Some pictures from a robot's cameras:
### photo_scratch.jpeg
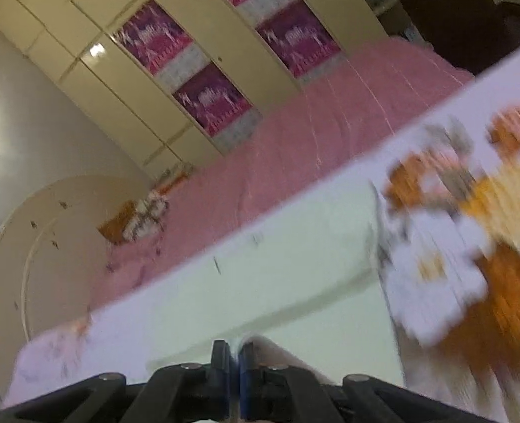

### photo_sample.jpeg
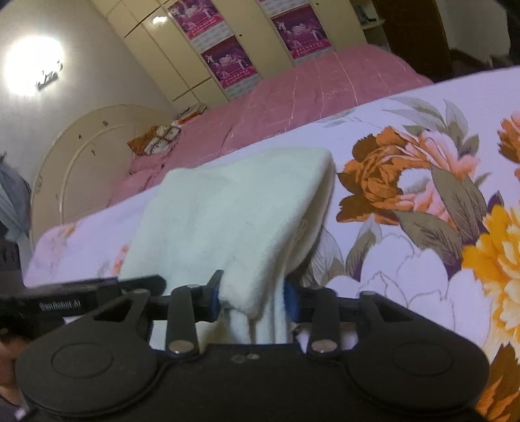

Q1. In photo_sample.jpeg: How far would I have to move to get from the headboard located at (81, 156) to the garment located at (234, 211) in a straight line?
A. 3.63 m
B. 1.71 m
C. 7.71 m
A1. B

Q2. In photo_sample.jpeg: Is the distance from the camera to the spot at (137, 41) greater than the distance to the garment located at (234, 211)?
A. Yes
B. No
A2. A

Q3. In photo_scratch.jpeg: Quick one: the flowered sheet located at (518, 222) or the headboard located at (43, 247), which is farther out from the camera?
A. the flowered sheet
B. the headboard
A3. B

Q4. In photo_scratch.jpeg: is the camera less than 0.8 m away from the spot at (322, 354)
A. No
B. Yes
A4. B

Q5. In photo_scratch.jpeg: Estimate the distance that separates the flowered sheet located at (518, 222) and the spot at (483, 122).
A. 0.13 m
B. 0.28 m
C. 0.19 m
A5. C

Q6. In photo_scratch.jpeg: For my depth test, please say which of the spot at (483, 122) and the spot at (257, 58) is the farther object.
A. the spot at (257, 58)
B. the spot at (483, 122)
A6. A

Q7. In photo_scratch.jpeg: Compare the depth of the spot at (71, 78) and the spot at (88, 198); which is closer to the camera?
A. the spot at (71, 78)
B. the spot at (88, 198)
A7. B

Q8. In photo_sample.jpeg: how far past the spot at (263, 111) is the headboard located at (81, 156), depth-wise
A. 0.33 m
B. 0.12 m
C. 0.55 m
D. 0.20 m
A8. D

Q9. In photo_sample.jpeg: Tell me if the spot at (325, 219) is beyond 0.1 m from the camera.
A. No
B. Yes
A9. B

